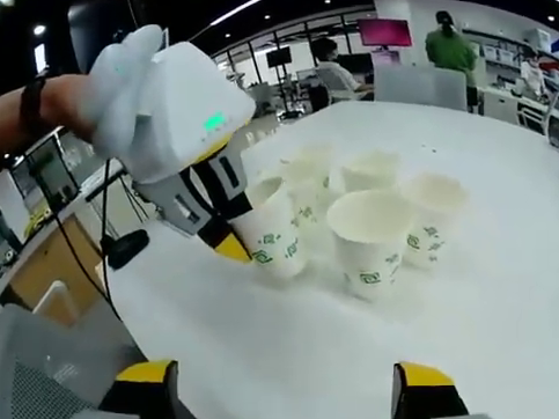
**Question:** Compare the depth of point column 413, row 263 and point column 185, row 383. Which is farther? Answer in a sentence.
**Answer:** Checking point column 413, row 263 against point column 185, row 383, the farther from the camera turns out to be point column 413, row 263.

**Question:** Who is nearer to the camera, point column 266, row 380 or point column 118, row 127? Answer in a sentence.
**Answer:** Between point column 118, row 127 and point column 266, row 380, the nearer to the camera turns out to be point column 118, row 127.

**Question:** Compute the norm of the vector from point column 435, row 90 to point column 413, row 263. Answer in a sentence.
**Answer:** The segment joining point column 435, row 90 and point column 413, row 263 has a length of 0.986 m.

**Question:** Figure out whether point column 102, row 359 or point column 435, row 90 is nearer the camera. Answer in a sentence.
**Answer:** From the camera's viewpoint, the closer of point column 435, row 90 and point column 102, row 359 is point column 435, row 90.

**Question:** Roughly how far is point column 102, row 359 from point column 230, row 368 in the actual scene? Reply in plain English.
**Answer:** Straight-line distance, point column 102, row 359 to point column 230, row 368: 1.458 m.

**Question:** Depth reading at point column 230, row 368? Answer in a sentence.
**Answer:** The distance from the camera to point column 230, row 368 is 0.179 m.

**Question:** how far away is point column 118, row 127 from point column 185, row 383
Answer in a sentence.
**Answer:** The distance separating point column 185, row 383 and point column 118, row 127 is roughly 0.217 m.

